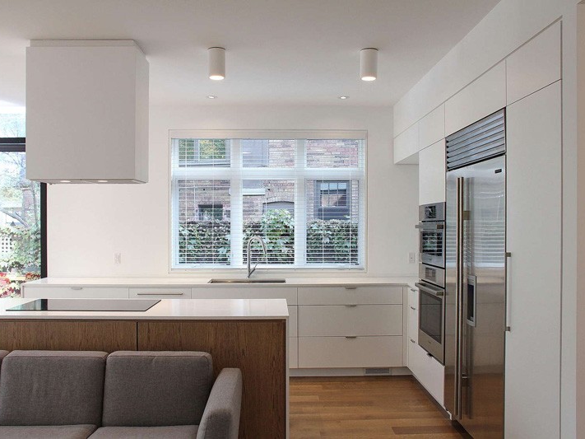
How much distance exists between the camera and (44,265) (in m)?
4.98

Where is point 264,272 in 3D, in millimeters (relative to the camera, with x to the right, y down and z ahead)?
(-282, 531, 4948)

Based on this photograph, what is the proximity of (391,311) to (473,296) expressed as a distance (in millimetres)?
1682

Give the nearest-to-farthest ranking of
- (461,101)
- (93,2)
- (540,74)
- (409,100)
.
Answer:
(540,74) → (93,2) → (461,101) → (409,100)

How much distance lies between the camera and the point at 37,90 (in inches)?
121

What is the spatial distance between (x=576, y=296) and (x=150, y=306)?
2195mm

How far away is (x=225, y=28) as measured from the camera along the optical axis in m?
2.92

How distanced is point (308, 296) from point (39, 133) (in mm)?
2510

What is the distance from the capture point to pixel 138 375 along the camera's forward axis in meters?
2.39

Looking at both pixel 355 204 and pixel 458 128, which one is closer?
pixel 458 128

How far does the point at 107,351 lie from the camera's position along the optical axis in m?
2.63

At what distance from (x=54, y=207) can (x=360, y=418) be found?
352 centimetres

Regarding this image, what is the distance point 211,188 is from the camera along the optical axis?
4.98 meters

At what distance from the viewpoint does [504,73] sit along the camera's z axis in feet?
8.18

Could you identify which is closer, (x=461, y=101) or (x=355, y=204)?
(x=461, y=101)

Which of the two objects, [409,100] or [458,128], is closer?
[458,128]

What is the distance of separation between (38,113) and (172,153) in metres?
1.91

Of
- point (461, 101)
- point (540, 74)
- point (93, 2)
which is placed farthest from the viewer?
point (461, 101)

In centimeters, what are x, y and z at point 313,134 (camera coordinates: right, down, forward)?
(22, -85, 495)

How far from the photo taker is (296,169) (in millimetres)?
5000

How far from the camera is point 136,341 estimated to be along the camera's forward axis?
263 cm

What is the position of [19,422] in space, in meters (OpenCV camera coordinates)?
(-1.32, 0.98, 2.36)

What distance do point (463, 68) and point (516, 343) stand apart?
5.51 feet
